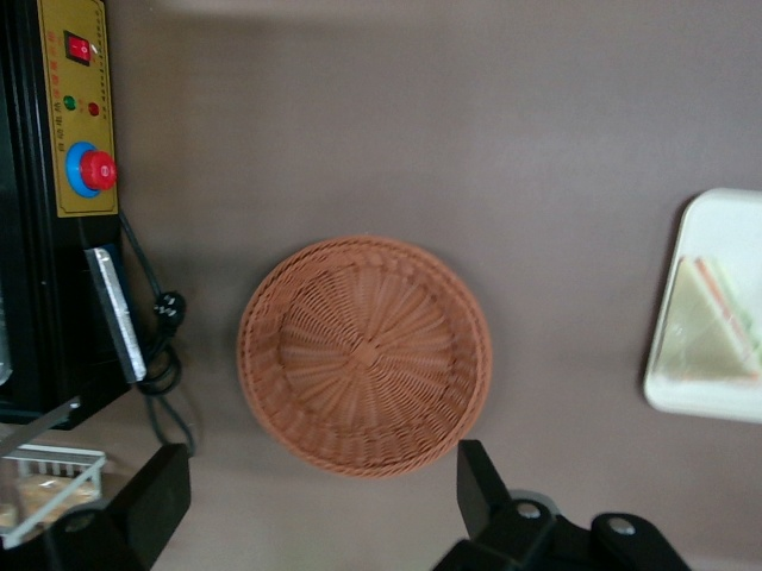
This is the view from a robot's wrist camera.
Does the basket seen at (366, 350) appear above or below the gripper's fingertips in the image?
In the image, the basket seen at (366, 350) is above the gripper's fingertips.

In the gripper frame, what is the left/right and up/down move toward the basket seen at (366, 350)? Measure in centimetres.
The gripper should go 0.8 centimetres left and 8.8 centimetres down.

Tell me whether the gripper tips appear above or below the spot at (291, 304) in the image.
In the image, the gripper tips are below the spot at (291, 304).

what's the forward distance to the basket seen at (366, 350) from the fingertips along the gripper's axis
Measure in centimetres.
The basket seen at (366, 350): 40.0 centimetres.

